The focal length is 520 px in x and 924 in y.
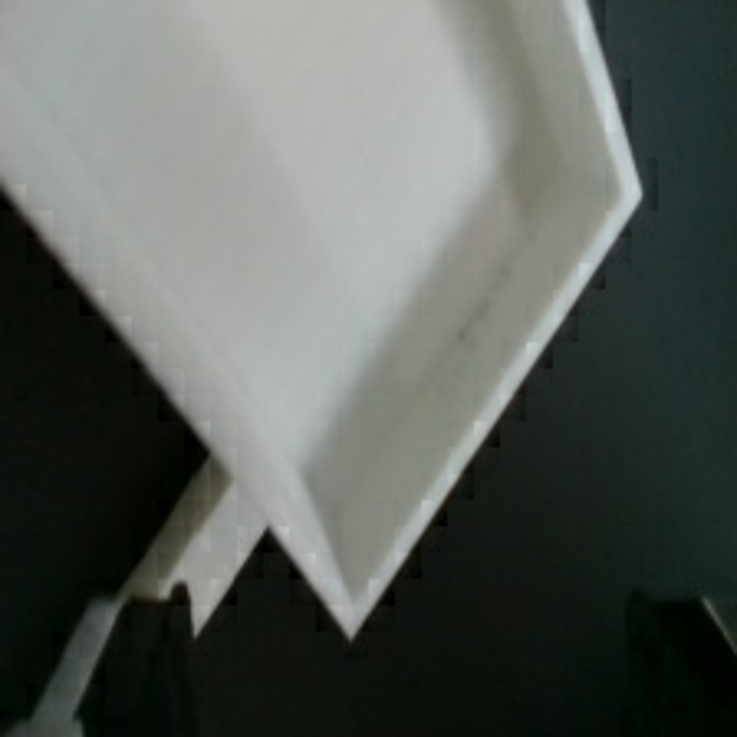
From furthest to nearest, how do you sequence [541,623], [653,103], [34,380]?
1. [541,623]
2. [653,103]
3. [34,380]

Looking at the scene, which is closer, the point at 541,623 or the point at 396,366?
the point at 396,366

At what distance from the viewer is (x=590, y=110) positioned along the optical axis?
12.4 centimetres

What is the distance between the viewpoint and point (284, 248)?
130 mm

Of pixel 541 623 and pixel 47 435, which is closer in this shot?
pixel 47 435

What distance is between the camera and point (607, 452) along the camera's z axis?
31.6 cm

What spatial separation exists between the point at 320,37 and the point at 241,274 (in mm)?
37

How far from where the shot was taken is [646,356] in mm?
310

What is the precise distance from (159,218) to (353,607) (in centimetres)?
7.1

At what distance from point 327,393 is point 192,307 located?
0.122 feet

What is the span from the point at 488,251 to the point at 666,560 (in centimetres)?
28.4

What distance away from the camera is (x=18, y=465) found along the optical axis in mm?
213

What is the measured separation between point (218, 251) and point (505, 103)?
0.256 feet

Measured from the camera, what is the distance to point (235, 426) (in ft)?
0.388

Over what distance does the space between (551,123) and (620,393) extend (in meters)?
0.200

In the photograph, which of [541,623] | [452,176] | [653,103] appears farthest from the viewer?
[541,623]

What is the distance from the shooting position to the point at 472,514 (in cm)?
29.4

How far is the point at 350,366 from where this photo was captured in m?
0.143

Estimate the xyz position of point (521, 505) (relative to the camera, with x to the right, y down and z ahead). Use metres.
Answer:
(0.086, 0.047, 0.304)

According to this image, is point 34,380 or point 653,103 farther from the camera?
point 653,103

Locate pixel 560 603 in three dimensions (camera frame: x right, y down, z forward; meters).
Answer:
(0.119, 0.086, 0.332)

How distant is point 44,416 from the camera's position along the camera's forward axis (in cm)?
21.2

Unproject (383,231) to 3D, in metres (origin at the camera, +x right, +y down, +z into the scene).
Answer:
(0.003, -0.020, 0.138)
